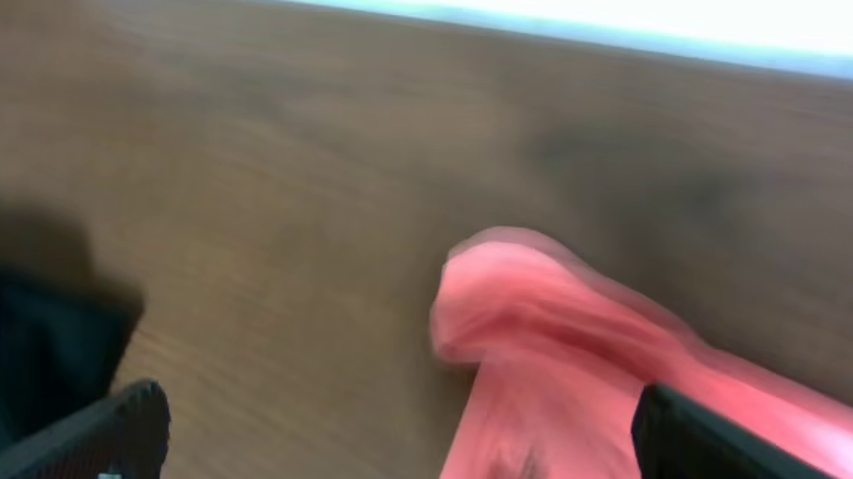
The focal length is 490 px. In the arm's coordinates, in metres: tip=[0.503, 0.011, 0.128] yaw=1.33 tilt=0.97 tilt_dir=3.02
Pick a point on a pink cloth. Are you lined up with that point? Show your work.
Pink cloth: pixel (568, 341)
Going straight down, the gripper lands at: (444, 463)
Gap right in the image ≈ 0.059 m
Gap up in the image ≈ 0.050 m
Image right, in the arm's axes = (cos(yaw), sin(yaw)) = (cos(1.33), sin(1.33)) = (0.238, 0.971)
Image up, in the arm's axes = (-sin(yaw), cos(yaw)) = (-0.971, 0.238)
Move = gap right · image right + gap up · image up = 0.059 · (0.238, 0.971) + 0.050 · (-0.971, 0.238) = (-0.035, 0.069) m
Target = tip + move = (0.503, 0.011) + (-0.035, 0.069) = (0.468, 0.080) m
Distance to move = √((-0.035)² + 0.069²) = 0.077 m
Lined up (within 0.02 m)? 0.077 ≥ 0.02, so no
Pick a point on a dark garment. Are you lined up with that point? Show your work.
Dark garment: pixel (17, 347)
Going straight down, the gripper lands at: (444, 463)
Gap right in the image ≈ -0.198 m
Gap up in the image ≈ 0.047 m
Image right, in the arm's axes = (cos(yaw), sin(yaw)) = (cos(1.33), sin(1.33)) = (0.238, 0.971)
Image up, in the arm's axes = (-sin(yaw), cos(yaw)) = (-0.971, 0.238)
Move = gap right · image right + gap up · image up = -0.198 · (0.238, 0.971) + 0.047 · (-0.971, 0.238) = (-0.093, -0.181) m
Target = tip + move = (0.503, 0.011) + (-0.093, -0.181) = (0.410, -0.170) m
Distance to move = √((-0.093)² + (-0.181)²) = 0.203 m
Lined up (within 0.02 m)? 0.203 ≥ 0.02, so no
